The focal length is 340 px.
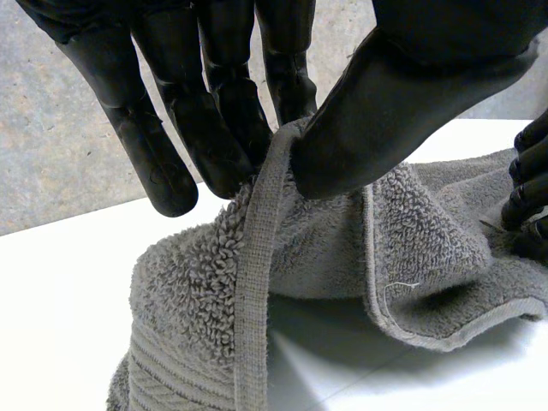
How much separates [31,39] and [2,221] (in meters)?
0.287

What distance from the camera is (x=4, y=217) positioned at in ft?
1.772

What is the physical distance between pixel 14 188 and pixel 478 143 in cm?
82.7

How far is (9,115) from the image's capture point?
51.1 cm

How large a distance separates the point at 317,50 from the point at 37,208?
0.606 m

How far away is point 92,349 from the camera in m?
0.293

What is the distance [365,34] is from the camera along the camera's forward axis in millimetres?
742

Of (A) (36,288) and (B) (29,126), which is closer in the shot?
(A) (36,288)

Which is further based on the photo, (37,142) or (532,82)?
(532,82)

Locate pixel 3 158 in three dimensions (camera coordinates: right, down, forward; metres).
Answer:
(-0.424, -0.078, 0.521)

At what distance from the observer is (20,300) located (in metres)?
0.352

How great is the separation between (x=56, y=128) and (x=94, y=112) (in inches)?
2.53

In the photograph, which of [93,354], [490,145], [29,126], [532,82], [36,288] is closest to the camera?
[93,354]

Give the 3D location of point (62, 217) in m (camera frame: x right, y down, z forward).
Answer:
(-0.365, 0.016, 0.574)

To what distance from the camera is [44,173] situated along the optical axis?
0.549 metres

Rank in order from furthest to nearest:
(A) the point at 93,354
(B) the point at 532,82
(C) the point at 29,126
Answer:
(B) the point at 532,82, (C) the point at 29,126, (A) the point at 93,354

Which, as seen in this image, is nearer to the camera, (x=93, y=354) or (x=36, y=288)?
(x=93, y=354)

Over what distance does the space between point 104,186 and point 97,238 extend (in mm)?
148

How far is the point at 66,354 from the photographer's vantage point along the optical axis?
28.9cm

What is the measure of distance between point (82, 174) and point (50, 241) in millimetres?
137

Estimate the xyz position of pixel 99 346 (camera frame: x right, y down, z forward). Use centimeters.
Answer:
(-15.6, 12.3, 29.7)

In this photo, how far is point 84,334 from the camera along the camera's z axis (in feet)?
1.008

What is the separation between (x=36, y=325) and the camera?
317 mm
